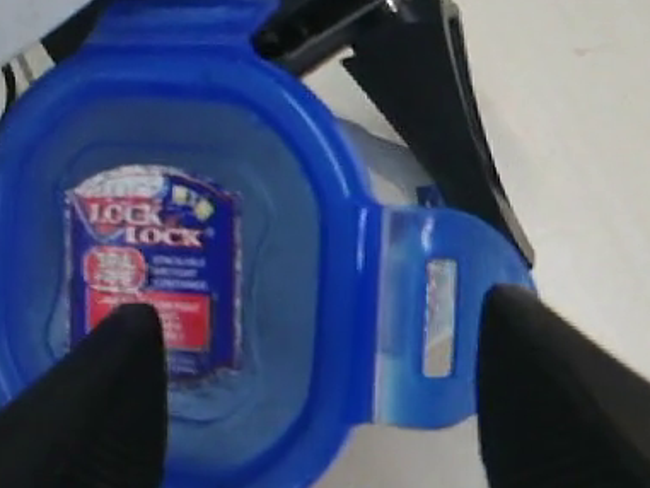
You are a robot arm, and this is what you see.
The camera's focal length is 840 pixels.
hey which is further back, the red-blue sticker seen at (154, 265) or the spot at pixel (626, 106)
That's the spot at pixel (626, 106).

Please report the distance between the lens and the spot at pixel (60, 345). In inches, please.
The depth is 6 inches.

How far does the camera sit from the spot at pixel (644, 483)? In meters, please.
The spot at pixel (644, 483) sits about 0.07 meters away.

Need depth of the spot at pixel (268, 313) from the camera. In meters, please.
Estimated at 0.14 meters.

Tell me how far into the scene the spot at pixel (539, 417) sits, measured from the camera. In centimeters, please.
Around 10 centimeters.

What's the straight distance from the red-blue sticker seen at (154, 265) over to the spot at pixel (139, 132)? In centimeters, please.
~2 centimeters

